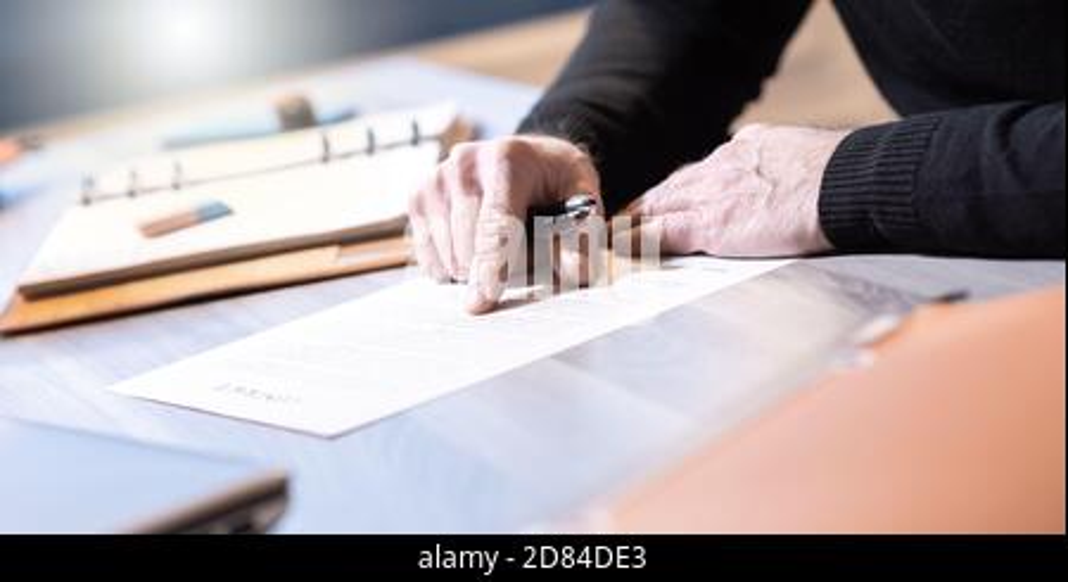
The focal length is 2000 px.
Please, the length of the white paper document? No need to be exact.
I'd guess 31 centimeters.

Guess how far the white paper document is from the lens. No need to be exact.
About 91 centimeters.

